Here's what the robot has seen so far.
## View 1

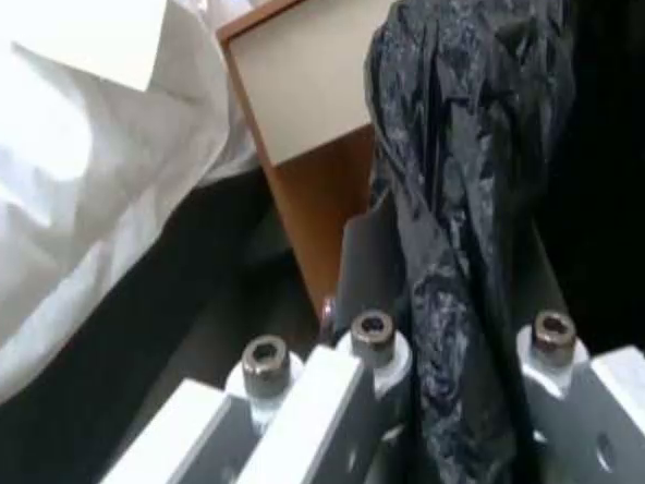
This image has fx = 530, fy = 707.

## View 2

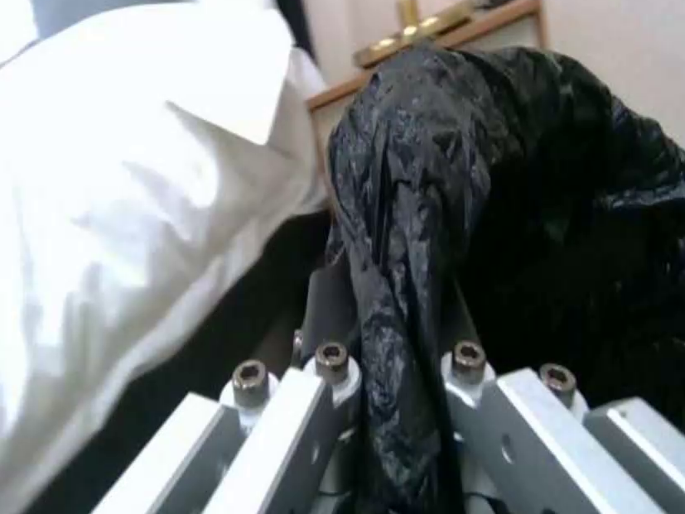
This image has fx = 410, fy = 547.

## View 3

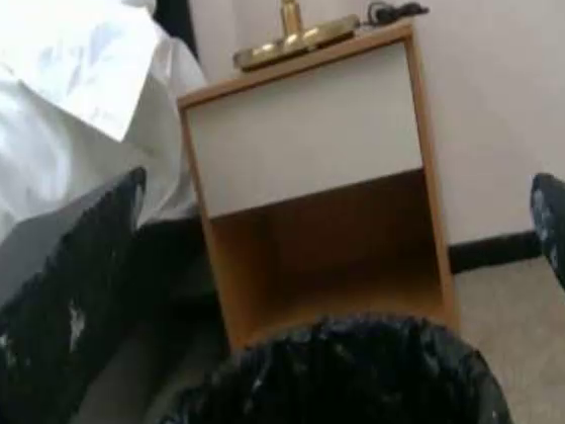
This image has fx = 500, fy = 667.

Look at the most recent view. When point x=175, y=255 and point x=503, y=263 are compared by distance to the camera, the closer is point x=175, y=255.
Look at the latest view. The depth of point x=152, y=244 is 823 millimetres.
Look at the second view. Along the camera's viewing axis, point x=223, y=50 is 488 millimetres out.
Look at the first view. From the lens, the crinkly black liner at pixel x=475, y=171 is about 105 millimetres away.
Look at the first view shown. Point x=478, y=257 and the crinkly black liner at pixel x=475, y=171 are 13 millimetres apart.
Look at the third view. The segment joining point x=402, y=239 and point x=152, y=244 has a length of 527 millimetres.
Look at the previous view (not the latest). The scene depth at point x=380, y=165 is 113 millimetres.
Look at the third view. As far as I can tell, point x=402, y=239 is 1054 millimetres from the camera.
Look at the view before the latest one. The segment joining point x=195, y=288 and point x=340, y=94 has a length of 360 millimetres.
